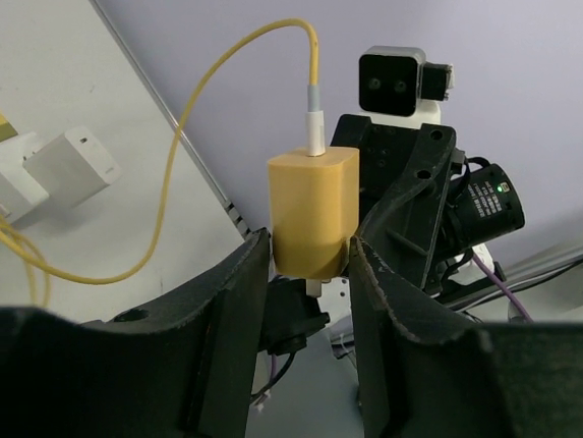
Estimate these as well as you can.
[request] If someone said the yellow plug @ (x=312, y=188) is nearer the camera than the white plug @ (x=73, y=167), would they be right or wrong?
A: right B: wrong
[reply] A
[request] To widen the gap between the yellow plug @ (x=312, y=188) and the white plug @ (x=73, y=167) by moving only the yellow plug @ (x=312, y=188), should it be shoved left or right in the image?
A: left B: right
[reply] B
[request] If I tell you to grab whichever is farther left in the image, which do you take, the yellow plug @ (x=312, y=188) or the white plug @ (x=73, y=167)?
A: the white plug B: the yellow plug
[reply] A
